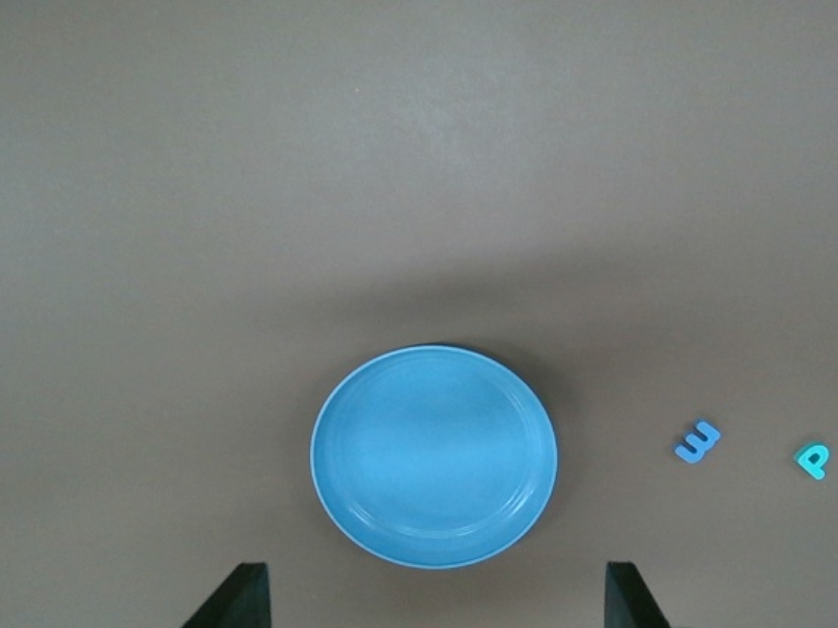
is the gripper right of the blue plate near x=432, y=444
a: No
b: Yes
b
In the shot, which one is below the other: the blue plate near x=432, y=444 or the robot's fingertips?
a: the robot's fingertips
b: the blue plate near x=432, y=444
a
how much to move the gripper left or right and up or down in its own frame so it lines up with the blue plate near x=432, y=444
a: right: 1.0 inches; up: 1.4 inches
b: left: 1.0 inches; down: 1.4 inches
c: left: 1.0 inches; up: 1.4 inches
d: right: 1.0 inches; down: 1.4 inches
b
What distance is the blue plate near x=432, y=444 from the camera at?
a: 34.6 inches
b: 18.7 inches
b
